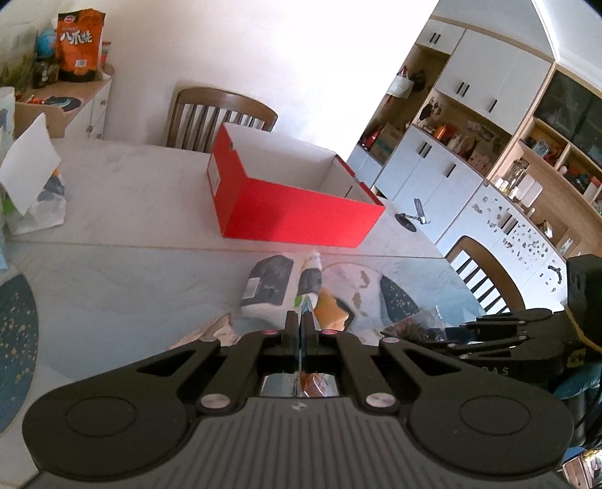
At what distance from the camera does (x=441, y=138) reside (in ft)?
8.76

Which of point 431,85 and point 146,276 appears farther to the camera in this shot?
point 431,85

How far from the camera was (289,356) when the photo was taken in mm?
93

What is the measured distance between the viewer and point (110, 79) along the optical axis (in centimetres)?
70.1

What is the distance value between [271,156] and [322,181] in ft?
0.44

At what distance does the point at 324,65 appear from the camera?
1030 millimetres

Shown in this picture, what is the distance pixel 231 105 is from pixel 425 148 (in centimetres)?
239.5

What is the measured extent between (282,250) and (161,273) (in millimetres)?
199

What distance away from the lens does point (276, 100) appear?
110.0cm

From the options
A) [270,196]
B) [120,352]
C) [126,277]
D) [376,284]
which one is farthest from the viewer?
[376,284]

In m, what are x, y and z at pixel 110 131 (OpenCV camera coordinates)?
(-0.807, -0.500, 0.891)

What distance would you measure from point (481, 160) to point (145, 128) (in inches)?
114.23

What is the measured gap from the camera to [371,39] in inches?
38.32

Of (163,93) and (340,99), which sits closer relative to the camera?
(163,93)

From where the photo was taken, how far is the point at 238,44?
86.4 cm

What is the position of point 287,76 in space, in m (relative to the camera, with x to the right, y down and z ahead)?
(-0.065, -0.743, 1.030)

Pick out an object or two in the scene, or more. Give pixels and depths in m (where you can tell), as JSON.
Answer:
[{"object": "open red box", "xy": [301, 216], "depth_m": 0.437}, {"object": "phone stand", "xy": [405, 218]}]

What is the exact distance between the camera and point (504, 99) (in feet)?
6.22
